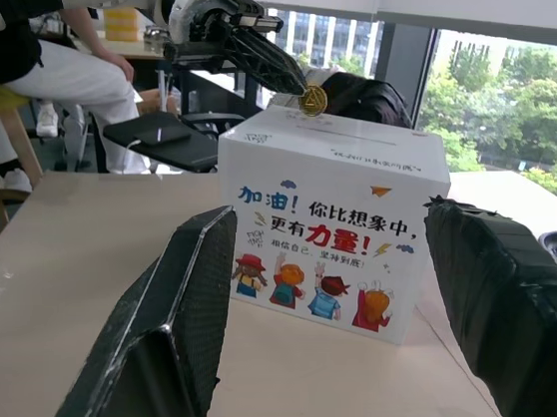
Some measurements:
gripper aperture needed for the gold coin? Tell me briefly. Maybe 0.9 inches.
Camera distance of the gold coin? Tell me briefly. It's roughly 13.6 inches from the lens.
